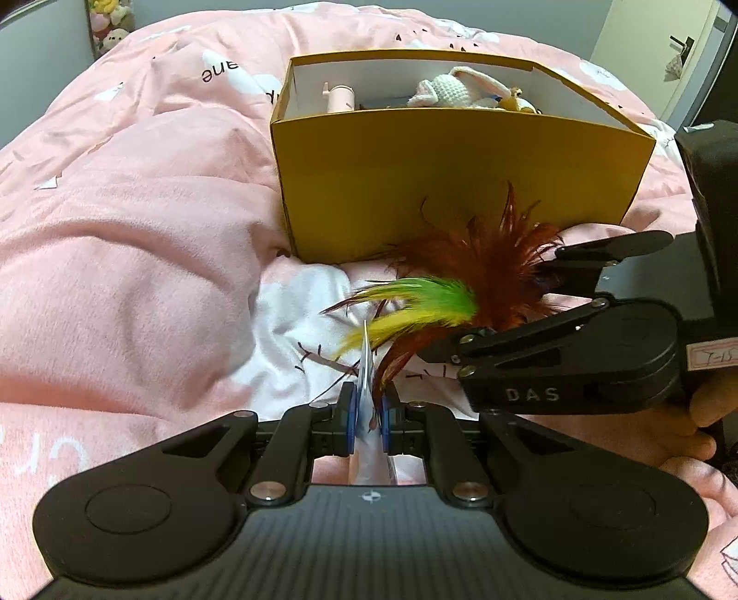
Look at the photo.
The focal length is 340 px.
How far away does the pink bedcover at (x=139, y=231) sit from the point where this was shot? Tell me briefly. Its depth is about 5.3 inches.
